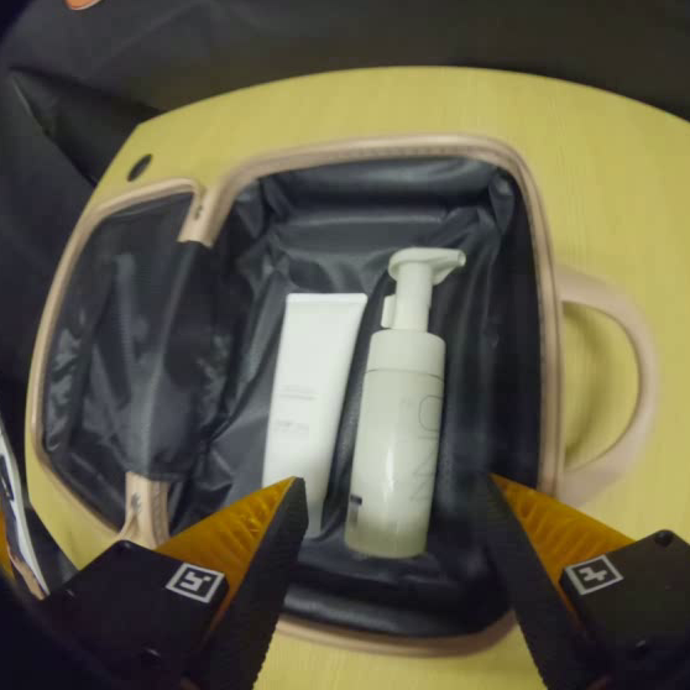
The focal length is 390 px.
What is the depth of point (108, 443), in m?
0.230
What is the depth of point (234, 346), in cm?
26.1
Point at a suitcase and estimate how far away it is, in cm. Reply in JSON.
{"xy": [543, 354], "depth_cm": 16.5}
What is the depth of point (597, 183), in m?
0.303
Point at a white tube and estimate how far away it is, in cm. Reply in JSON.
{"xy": [312, 391], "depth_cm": 22.6}
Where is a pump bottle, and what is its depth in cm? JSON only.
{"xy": [398, 428], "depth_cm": 17.6}
